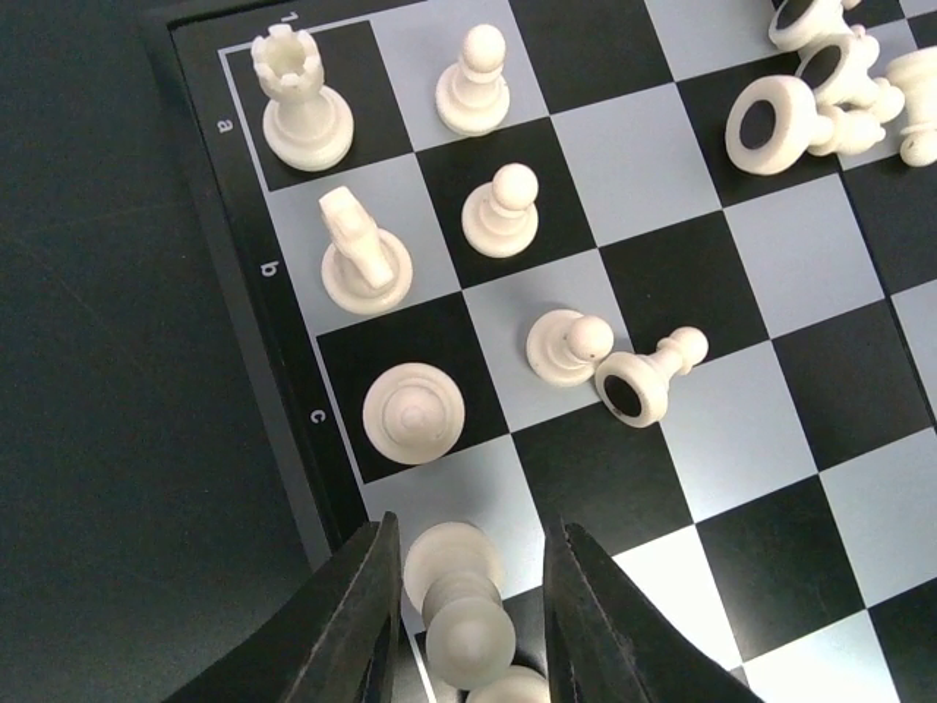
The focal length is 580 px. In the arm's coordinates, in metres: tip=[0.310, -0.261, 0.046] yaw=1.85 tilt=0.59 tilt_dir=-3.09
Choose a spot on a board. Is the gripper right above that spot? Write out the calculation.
Board: at (766, 513)
Spot straight below the gripper: (474, 553)
Offset right in the picture ~ 0.067 m
Offset up in the picture ~ 0.003 m
Picture right, in the arm's axes = (cos(yaw), sin(yaw)) = (cos(1.85), sin(1.85)) = (-0.276, 0.961)
Picture up, in the arm's axes = (-sin(yaw), cos(yaw)) = (-0.961, -0.276)
Move = offset right * picture right + offset up * picture up = 0.067 * (-0.276, 0.961) + 0.003 * (-0.961, -0.276) = (-0.021, 0.064) m
Goal = tip + move = (0.310, -0.261) + (-0.021, 0.064) = (0.289, -0.197) m
Distance to move = sqrt((-0.021)**2 + 0.064**2) = 0.067 m
Lined up (within 0.02 m)? 0.067 >= 0.02, so no
